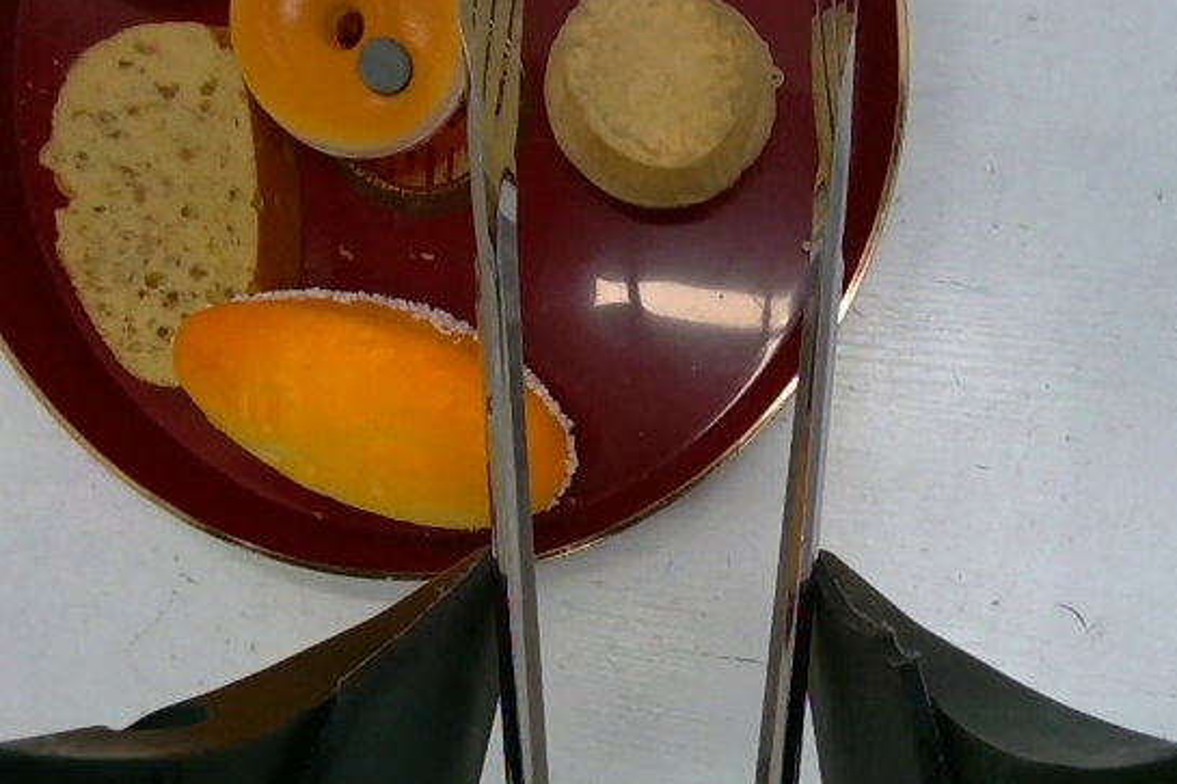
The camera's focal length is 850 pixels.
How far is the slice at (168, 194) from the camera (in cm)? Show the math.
Real size ≈ 7.7 cm
Opposite edges: (61, 259), (275, 130)
Size in the image = sqrt((275 - 61)^2 + (259 - 130)^2) = 250 px
Depth = focal length * real size / size in the image = 850 * 7.7 / 250 = 26.2 cm
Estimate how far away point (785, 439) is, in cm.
27.9
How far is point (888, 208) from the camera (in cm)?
27.1
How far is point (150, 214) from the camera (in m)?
0.258
